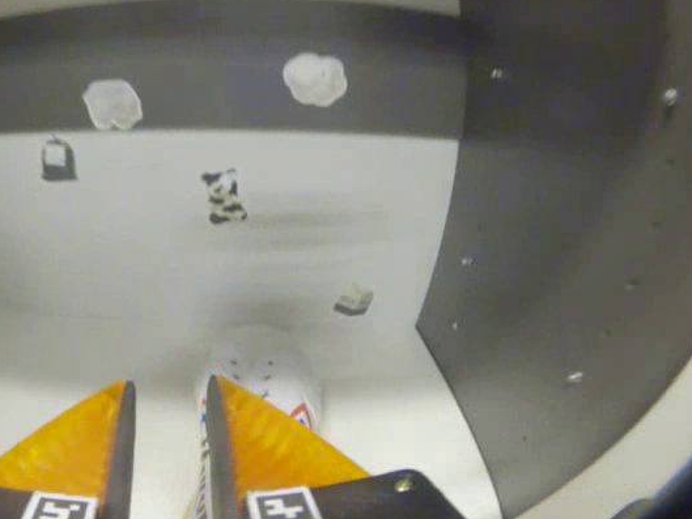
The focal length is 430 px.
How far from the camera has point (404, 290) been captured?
423 mm

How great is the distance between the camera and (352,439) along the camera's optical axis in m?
0.284

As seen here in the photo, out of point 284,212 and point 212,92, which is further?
point 284,212

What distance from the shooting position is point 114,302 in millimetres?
359

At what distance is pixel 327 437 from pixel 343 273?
173 millimetres

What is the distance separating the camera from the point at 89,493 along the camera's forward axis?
0.226 ft

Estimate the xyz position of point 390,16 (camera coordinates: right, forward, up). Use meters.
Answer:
(0.060, 0.308, 0.224)

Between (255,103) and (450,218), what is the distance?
0.688 feet

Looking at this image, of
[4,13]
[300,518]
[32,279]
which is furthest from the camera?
[32,279]

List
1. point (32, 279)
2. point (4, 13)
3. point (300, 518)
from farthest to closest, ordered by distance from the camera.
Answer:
point (32, 279) > point (4, 13) > point (300, 518)

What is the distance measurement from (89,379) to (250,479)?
26.3cm

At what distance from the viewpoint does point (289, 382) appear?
0.287m

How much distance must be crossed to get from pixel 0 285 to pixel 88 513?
400mm

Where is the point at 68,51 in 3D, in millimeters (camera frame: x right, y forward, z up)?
(-212, 248, 197)

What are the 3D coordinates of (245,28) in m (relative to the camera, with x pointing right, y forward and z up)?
(-0.064, 0.283, 0.208)

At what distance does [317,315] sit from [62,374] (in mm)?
242

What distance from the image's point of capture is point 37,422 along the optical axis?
21.8 centimetres

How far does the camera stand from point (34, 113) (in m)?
0.261

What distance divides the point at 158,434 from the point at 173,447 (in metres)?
0.017

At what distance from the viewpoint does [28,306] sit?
338 millimetres

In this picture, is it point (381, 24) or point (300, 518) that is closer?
point (300, 518)

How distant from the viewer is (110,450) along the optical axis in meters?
0.089

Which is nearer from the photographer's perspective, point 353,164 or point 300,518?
point 300,518
